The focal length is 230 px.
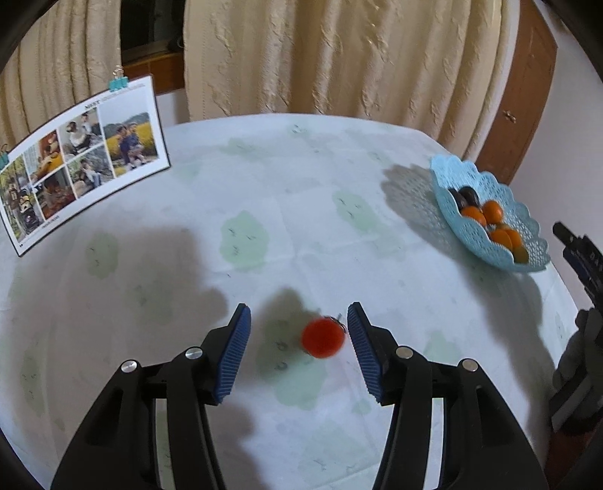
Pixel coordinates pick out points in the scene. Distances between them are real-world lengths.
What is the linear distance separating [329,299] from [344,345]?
0.126ft

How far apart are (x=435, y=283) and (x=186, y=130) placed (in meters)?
0.406

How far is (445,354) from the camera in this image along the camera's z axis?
0.144 meters

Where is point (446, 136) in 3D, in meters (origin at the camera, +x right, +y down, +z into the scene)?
(0.617, -0.474, 0.744)

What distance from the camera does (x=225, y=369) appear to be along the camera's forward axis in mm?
74

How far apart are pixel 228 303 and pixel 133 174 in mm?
234

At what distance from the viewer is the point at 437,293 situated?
0.183m

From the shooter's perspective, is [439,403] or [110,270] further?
[110,270]

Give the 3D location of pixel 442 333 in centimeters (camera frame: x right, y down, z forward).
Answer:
(11.9, 7.0, 15.7)

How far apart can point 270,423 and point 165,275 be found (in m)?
0.138

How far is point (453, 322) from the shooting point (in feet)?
0.538

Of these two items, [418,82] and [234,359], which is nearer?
[234,359]

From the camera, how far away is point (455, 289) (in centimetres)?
18.7

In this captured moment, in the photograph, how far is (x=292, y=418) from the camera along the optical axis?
114 mm

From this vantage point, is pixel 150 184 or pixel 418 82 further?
pixel 418 82

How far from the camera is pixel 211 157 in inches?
11.54

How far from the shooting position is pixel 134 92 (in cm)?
18.8

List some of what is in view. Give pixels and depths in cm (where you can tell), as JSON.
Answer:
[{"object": "photo calendar", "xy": [83, 158]}, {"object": "table", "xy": [263, 169], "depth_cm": 28.0}, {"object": "small red tomato", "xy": [322, 337], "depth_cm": 12.8}, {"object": "light blue lattice basket", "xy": [445, 181], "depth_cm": 28.1}]
